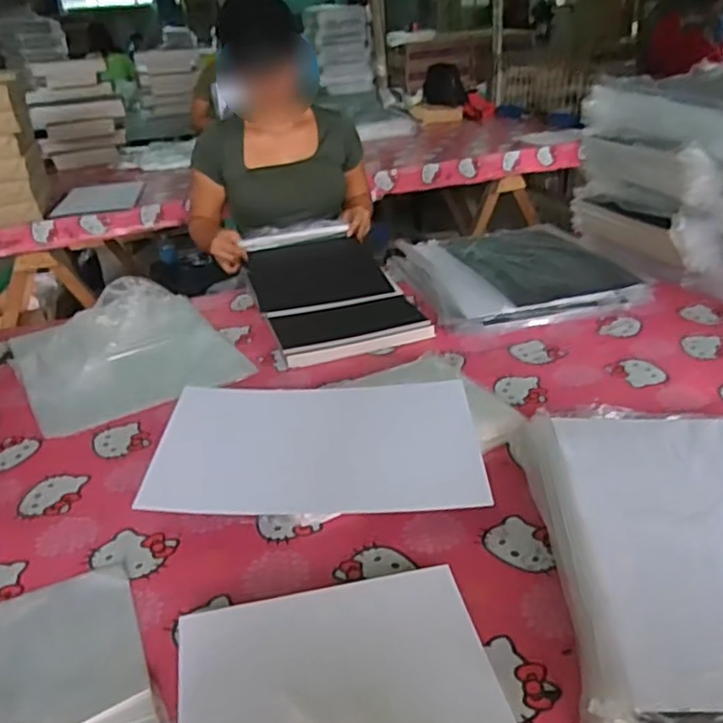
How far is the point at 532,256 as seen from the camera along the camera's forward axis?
4.411 ft

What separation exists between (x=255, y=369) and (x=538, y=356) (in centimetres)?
45.5

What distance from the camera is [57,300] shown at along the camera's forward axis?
2551 mm

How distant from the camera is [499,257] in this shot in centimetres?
134.0

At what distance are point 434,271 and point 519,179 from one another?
1.585 meters

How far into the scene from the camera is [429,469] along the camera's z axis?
2.619 feet

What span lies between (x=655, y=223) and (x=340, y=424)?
731 millimetres

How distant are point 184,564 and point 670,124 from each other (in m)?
1.072

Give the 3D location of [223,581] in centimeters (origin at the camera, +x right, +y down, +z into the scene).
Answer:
(-14.2, 22.6, 69.6)

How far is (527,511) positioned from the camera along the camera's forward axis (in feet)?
2.462

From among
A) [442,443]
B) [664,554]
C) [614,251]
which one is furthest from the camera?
[614,251]

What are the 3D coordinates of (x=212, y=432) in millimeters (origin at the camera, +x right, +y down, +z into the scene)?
(-193, 92, 883)

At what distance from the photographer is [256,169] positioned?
1.646 meters

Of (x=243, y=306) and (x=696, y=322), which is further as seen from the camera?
(x=243, y=306)

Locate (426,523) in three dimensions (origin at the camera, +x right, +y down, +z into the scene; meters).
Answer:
(0.071, 0.177, 0.738)

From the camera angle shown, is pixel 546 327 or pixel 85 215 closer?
pixel 546 327

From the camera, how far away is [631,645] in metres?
0.524

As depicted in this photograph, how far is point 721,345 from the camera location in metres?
1.067

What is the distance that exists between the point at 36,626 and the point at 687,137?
3.852ft

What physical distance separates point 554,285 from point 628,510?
680mm

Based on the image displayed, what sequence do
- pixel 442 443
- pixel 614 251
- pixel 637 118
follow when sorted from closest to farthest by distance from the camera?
pixel 442 443 < pixel 637 118 < pixel 614 251

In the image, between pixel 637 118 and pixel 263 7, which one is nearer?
pixel 637 118

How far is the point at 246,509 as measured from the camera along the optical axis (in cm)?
77.7
